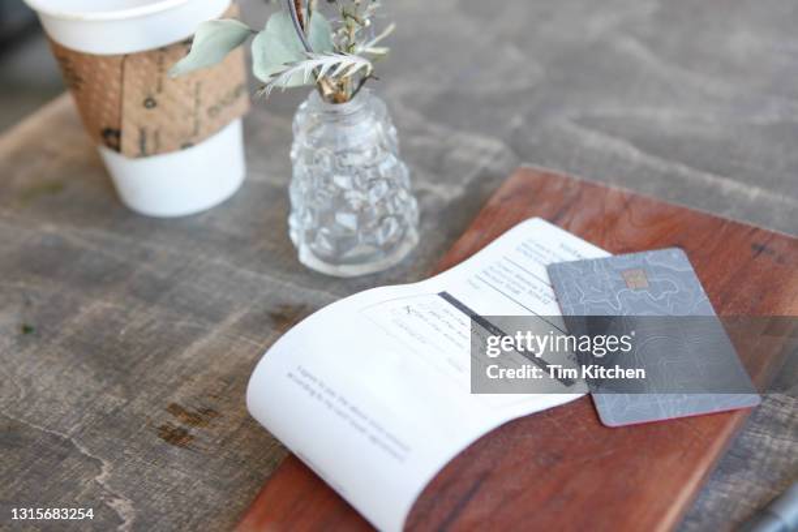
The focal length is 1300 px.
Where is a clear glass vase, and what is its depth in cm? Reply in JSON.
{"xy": [350, 188], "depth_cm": 53.7}
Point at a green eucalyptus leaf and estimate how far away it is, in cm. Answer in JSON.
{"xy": [211, 44], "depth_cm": 49.6}
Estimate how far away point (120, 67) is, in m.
0.541
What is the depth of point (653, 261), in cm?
51.6
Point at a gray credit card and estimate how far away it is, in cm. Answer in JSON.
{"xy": [652, 337], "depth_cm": 48.3}
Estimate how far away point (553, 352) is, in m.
0.480
